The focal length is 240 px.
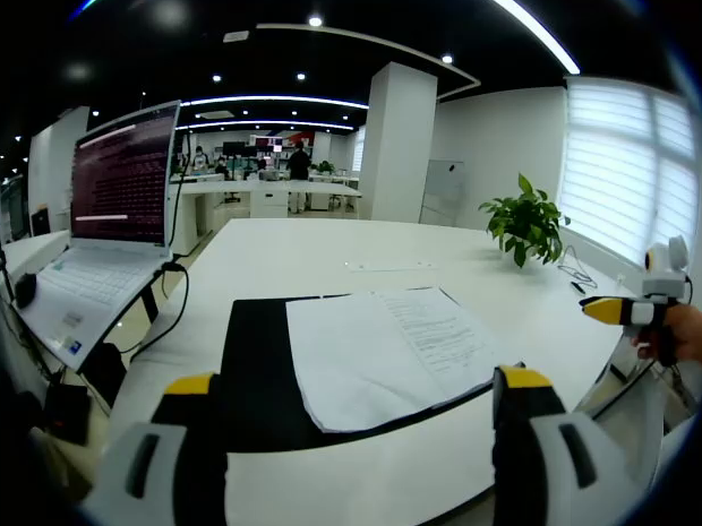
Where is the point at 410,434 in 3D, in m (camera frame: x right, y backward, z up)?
(0.069, -0.223, -0.205)

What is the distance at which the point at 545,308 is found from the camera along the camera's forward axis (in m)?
0.521

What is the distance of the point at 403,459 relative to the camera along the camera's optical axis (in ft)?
0.623

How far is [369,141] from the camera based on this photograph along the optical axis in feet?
9.626

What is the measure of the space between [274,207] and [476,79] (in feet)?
10.557

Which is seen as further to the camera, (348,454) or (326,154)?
(326,154)

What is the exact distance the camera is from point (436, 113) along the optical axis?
357.4 cm

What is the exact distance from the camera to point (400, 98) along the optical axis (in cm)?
242.9

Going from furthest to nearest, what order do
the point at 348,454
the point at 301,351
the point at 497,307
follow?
the point at 497,307, the point at 301,351, the point at 348,454

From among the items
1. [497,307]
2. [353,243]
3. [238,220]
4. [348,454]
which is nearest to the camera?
[348,454]

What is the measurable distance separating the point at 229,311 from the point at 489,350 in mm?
488

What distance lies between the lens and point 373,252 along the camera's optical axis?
789 millimetres

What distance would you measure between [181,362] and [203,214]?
10.448ft

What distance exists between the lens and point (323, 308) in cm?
45.3

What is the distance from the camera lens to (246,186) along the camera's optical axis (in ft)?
7.992

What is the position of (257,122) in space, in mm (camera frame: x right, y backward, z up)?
(-2670, -5537, 3978)

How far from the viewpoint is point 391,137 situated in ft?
8.596

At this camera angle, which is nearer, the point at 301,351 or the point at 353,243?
the point at 301,351

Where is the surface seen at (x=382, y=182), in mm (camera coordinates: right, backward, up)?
(383, -2830, 1001)

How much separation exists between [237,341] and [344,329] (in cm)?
18.4

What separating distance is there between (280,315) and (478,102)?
3.919 meters

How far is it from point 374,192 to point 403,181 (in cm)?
43.7

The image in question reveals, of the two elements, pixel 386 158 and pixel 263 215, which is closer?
pixel 263 215
